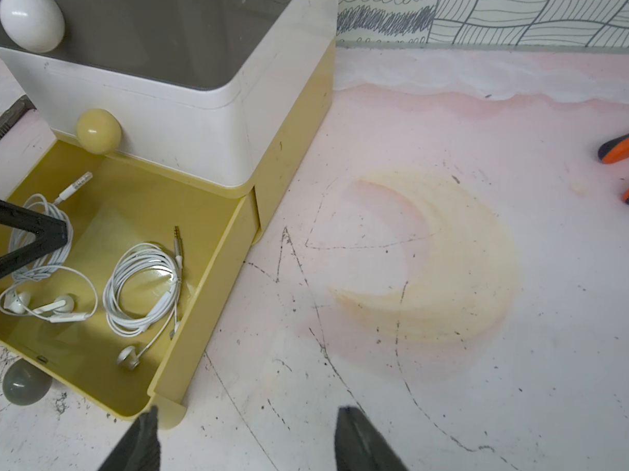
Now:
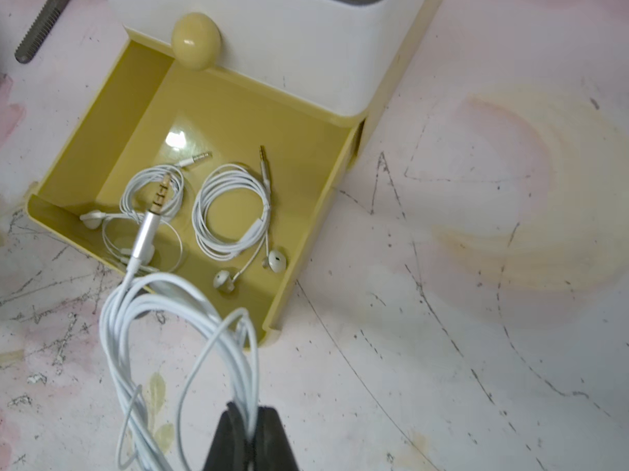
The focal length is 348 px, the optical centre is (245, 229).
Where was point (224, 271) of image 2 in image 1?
[129, 347]
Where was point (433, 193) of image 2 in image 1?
[331, 260]
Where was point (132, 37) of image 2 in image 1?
[58, 137]
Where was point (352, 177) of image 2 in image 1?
[258, 249]
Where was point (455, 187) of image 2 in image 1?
[350, 253]
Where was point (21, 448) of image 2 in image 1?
out of view
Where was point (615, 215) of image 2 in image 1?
[487, 269]
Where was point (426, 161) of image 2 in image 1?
[324, 232]
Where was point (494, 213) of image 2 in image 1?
[385, 274]
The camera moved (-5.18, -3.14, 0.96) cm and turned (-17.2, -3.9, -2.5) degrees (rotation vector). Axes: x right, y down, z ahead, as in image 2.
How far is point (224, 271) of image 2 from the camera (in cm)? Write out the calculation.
Same point in image 1: (129, 347)
Lens distortion: small, but non-square pixels can throw off triangulation
Estimated depth ≈ 26.5 cm
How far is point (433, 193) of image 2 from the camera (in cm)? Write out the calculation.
Same point in image 1: (331, 260)
Lens distortion: small
Corrected for the turn = (331, 260) rotated by (17.2, 3.9, 2.5) degrees = (359, 158)
Shift in x = 359 - 433 = -74 px
Pixels from centre = 359 - 245 = 114 px
Depth = (focal length · move right - pixels from centre · move ahead) / shift = (348 · (-5.18) - 114 · 0.96) / (-74) = (-1802.64 - 109.44) / (-74) = -1912.08 / (-74) = 25.8 cm
